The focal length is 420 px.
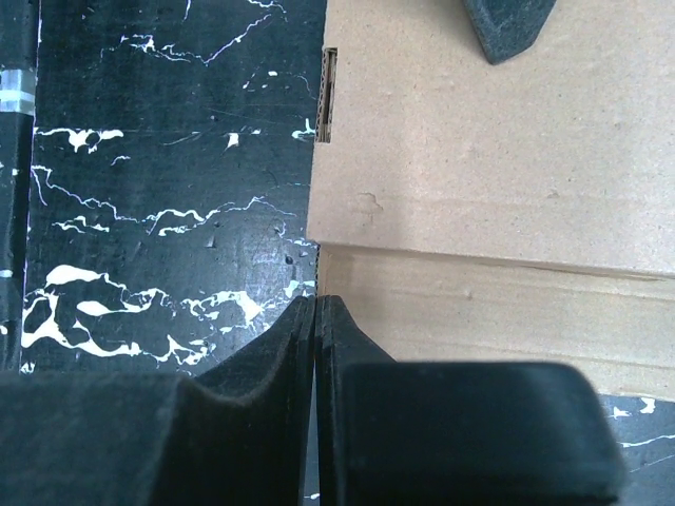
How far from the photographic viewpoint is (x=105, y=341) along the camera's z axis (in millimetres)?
187

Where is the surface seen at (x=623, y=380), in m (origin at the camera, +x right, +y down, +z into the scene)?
(0.108, 0.046, 0.155)

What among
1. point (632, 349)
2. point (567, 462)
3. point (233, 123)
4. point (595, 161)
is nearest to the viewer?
point (567, 462)

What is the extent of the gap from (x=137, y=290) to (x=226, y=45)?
4.62 inches

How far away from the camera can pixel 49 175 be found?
192 mm

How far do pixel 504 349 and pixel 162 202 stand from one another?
0.157m

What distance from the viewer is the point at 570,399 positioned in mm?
35

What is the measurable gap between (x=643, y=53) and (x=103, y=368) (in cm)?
23.5

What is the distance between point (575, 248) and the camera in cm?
12.1

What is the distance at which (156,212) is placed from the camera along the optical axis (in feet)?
0.612

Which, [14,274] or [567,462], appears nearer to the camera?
[567,462]

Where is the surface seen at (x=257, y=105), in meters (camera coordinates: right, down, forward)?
(-0.036, -0.067, 0.184)

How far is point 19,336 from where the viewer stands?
192 mm

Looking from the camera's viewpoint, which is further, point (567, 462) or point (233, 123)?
point (233, 123)

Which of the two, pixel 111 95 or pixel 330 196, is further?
pixel 111 95

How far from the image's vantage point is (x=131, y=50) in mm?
189

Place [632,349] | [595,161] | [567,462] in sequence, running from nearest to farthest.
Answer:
[567,462] < [595,161] < [632,349]

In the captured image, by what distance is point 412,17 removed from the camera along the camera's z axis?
0.414 feet

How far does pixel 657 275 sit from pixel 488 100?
72mm

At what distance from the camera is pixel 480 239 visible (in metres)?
0.124

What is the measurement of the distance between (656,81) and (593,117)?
0.020 m

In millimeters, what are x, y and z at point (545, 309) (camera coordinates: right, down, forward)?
(79, 20, 156)
